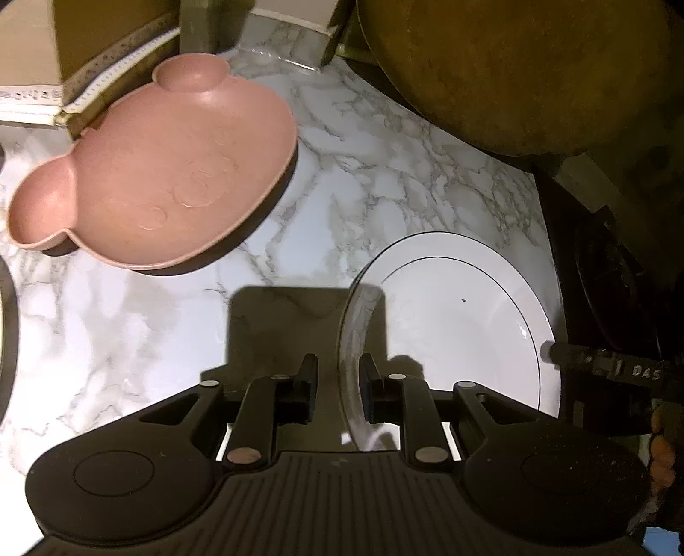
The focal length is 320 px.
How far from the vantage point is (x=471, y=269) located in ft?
0.711

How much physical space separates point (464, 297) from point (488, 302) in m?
0.022

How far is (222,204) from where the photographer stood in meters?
0.205

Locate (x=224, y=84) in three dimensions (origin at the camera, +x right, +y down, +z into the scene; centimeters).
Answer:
(-10.0, -17.5, 22.9)

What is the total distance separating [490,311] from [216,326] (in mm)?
190

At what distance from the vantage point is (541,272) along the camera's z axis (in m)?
0.317

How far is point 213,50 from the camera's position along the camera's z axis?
283 millimetres

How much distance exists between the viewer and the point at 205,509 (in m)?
0.042

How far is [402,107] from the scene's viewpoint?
0.350 m

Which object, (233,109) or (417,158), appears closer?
(233,109)

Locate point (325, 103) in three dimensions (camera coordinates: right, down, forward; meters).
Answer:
(-0.014, -0.189, 0.299)

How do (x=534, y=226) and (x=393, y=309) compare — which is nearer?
(x=393, y=309)

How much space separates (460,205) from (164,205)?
10.62 inches

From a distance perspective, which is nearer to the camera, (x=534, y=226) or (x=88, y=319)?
(x=88, y=319)

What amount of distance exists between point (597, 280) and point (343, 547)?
46.4 cm

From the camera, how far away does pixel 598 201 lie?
0.514 meters

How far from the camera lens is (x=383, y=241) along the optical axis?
247mm

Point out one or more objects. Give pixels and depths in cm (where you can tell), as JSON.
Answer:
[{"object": "marble counter", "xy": [107, 325], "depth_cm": 15.4}, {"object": "pink bear-shaped plate", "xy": [171, 180], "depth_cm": 20.3}, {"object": "white plate", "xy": [462, 325], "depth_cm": 21.5}, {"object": "cardboard box", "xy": [30, 43]}]
